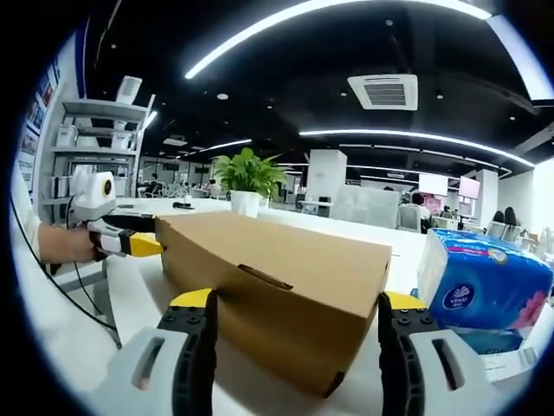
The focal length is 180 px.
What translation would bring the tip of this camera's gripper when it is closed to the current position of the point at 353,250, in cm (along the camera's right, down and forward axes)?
(4.3, -2.1, 2.4)

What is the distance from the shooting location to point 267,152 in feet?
18.290

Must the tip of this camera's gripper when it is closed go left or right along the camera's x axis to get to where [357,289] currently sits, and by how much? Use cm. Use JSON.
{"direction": "right", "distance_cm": 2.3}

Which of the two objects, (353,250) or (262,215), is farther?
(262,215)

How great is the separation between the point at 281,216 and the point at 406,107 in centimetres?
268.3

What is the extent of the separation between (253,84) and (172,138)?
3.745m

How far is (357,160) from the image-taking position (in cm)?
545.0

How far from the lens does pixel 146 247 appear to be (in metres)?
0.167

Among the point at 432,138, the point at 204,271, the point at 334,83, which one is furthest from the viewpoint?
the point at 432,138

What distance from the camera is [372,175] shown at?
540.9 centimetres

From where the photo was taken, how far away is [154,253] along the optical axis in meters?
0.177

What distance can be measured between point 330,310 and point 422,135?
4.449m

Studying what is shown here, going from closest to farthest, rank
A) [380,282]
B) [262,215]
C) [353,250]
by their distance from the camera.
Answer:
[380,282] → [353,250] → [262,215]

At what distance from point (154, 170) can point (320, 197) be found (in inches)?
215.95

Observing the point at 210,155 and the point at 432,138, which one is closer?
the point at 432,138

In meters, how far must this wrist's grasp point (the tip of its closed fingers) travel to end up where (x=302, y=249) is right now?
0.032

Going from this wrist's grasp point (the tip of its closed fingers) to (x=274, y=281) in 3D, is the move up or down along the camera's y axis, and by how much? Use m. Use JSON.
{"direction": "up", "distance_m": 0.018}

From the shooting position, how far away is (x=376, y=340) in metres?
0.144

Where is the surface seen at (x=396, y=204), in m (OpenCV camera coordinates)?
(0.682, -0.048, 1.060)

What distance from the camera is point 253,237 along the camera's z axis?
0.170 meters

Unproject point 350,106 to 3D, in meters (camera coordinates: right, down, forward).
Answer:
(1.053, -1.909, 2.796)

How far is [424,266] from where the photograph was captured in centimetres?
13.0

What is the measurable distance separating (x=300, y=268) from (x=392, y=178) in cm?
604.2

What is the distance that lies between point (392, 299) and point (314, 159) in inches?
221.65

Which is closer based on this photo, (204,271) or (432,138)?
(204,271)

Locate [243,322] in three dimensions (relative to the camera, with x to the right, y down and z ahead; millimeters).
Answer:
(-36, 82, 112)

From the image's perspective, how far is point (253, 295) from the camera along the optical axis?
0.319 feet
